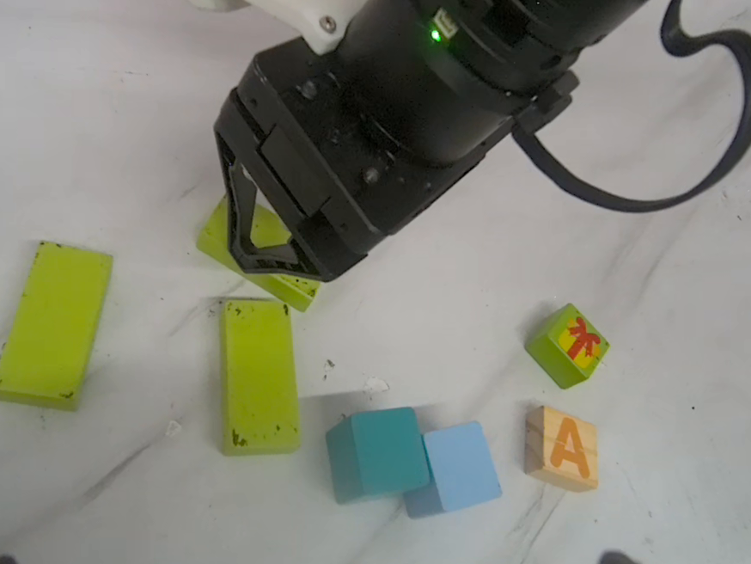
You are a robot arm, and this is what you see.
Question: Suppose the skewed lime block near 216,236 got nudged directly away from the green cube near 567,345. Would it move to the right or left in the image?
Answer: Left

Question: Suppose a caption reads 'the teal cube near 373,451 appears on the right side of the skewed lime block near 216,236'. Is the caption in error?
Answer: No

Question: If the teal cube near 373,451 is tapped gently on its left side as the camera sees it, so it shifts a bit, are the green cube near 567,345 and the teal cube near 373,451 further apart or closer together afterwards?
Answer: Closer together

